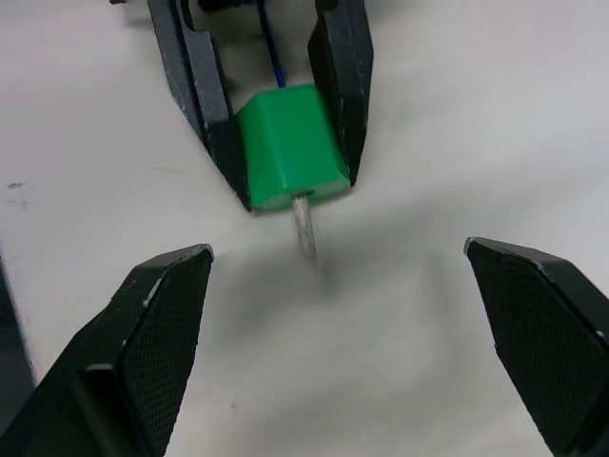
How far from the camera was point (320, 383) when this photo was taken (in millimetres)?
117

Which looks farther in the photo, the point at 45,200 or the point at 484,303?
the point at 45,200

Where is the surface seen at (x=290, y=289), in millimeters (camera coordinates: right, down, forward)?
(-5, 21, 121)

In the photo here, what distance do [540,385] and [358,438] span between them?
64mm

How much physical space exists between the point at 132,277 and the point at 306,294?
0.06 meters

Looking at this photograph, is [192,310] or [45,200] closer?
[192,310]

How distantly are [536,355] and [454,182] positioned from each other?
2.94 inches

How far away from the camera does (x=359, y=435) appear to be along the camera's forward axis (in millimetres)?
116

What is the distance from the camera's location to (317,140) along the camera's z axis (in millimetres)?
107

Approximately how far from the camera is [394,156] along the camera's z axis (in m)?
0.13

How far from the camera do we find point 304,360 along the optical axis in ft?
0.39

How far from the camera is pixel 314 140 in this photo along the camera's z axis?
10.7 centimetres

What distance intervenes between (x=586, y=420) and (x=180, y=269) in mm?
79

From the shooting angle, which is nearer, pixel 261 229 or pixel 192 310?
pixel 192 310

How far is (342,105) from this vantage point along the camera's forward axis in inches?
4.30

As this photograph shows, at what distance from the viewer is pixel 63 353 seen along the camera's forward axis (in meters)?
0.06

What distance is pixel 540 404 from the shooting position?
72 mm

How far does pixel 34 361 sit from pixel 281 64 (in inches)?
4.90

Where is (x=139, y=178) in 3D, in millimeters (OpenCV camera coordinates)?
(-54, -15, 121)

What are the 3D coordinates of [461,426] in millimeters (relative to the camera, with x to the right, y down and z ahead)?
(48, 62, 114)

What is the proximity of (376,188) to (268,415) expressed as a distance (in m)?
0.08
